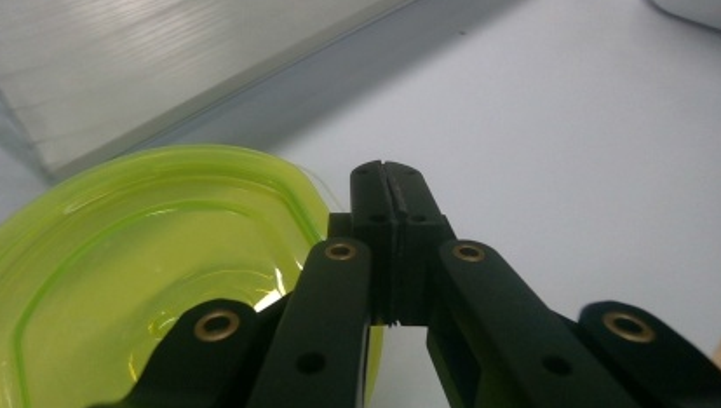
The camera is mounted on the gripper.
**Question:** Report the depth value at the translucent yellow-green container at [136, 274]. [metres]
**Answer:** 0.15 metres

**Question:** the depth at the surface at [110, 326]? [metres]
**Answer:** 0.14 metres

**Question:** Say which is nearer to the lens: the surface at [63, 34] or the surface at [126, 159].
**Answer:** the surface at [126, 159]

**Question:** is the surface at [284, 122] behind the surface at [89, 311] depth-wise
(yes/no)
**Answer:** yes

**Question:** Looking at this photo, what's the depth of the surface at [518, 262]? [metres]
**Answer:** 0.17 metres

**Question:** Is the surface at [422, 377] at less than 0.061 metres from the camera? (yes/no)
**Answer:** no

